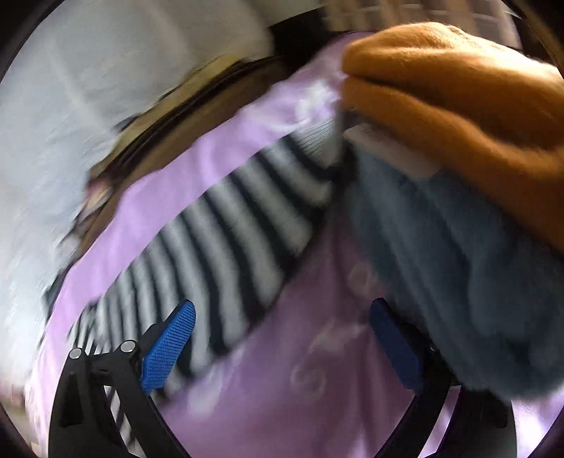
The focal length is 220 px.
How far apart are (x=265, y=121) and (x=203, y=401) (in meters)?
0.213

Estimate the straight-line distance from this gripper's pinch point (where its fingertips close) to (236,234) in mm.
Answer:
51

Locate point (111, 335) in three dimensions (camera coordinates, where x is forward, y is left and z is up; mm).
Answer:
(139, 159, -89)

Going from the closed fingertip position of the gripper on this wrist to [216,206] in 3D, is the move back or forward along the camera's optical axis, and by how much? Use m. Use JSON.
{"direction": "forward", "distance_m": 0.024}

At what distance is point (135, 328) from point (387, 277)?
0.587ft

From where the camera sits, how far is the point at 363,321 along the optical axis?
0.303ft

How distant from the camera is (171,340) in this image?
83mm

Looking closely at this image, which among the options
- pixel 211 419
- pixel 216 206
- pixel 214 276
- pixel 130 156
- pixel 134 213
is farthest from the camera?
pixel 130 156

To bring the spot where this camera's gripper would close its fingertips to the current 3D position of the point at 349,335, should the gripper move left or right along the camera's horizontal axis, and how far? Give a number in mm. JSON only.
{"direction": "right", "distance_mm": 29}

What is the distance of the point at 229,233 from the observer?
0.458ft

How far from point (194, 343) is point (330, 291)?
0.271ft

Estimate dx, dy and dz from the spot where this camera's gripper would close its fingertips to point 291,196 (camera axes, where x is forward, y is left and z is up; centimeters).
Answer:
(0.7, -0.4, 6.4)

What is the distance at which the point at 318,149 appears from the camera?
0.472ft

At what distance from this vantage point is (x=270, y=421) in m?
0.076

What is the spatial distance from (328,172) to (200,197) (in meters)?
0.101

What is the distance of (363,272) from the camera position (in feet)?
0.340

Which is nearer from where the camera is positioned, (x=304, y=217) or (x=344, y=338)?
(x=344, y=338)

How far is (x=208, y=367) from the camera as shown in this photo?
0.325 ft

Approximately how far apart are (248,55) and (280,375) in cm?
61.9

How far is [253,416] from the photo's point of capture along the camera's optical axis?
79 mm

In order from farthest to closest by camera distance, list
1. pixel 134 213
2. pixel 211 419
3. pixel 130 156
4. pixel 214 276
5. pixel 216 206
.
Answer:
pixel 130 156, pixel 134 213, pixel 216 206, pixel 214 276, pixel 211 419

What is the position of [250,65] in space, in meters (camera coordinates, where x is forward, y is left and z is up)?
(0.419, 0.084, 0.442)

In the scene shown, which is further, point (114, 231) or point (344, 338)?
point (114, 231)

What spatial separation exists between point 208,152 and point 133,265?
4.95 inches

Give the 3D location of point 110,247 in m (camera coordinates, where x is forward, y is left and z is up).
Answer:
(0.184, 0.191, -0.009)

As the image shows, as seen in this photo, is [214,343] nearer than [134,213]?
Yes

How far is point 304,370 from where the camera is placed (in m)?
0.087
